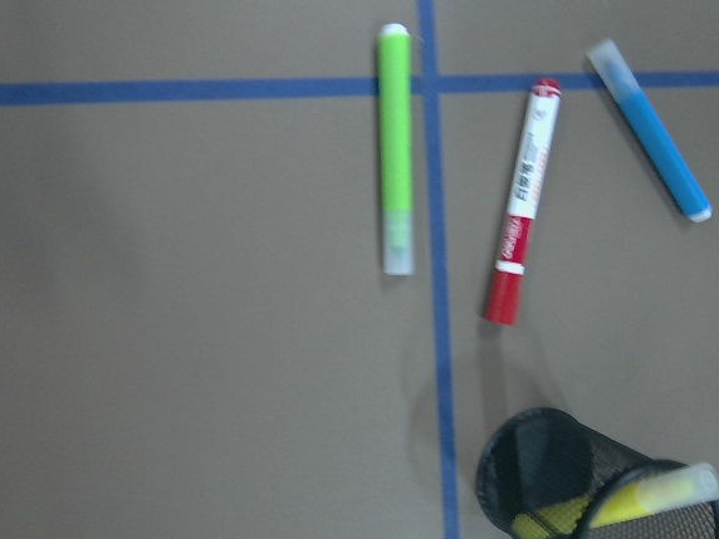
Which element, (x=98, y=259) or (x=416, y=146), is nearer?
(x=98, y=259)

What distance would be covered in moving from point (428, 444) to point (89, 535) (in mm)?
186

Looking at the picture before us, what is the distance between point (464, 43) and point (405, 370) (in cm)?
18.9

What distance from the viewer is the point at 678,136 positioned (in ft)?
1.24

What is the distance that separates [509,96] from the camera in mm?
342

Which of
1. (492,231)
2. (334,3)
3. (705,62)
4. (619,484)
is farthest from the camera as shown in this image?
(705,62)

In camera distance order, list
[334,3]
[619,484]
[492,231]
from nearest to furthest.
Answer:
[619,484], [334,3], [492,231]

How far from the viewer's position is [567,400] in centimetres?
36.9

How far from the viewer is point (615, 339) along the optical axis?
376mm

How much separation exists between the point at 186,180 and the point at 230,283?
2.23 inches

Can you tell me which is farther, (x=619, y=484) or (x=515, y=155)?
(x=515, y=155)

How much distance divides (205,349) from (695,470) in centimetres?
24.5

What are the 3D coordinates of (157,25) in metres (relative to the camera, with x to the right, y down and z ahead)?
(-0.098, -0.119, 0.285)

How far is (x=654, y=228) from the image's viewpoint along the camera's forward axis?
379 mm

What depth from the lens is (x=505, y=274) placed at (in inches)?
13.30

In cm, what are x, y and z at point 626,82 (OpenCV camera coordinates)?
(16.0, -11.2, 35.0)

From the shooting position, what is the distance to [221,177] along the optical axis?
299 mm

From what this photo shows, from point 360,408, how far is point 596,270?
17.3 cm

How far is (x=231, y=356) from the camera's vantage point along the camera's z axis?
0.31 meters

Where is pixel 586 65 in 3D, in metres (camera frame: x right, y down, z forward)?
(0.138, -0.124, 0.355)

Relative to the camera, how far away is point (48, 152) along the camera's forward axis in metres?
0.28

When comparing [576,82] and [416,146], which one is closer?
[416,146]

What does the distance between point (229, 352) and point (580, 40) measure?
0.902 ft
